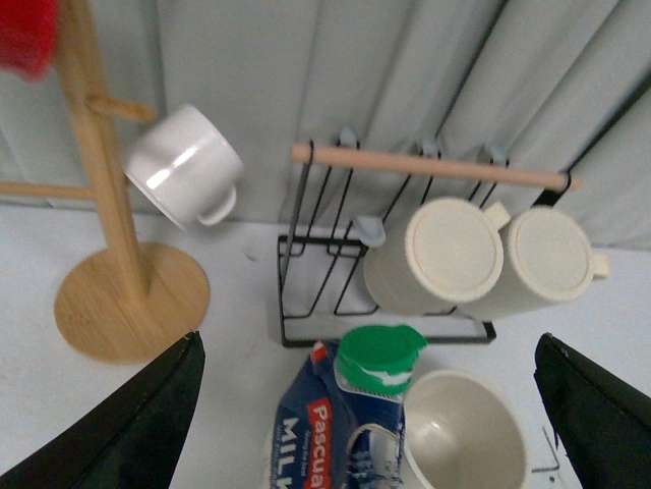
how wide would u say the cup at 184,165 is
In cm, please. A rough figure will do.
9 centimeters
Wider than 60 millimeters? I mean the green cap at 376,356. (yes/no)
No
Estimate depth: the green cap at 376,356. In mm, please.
157 millimeters
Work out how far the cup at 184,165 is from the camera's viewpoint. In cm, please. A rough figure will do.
28 centimeters
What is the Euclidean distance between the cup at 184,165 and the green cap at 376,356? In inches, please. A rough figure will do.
8 inches
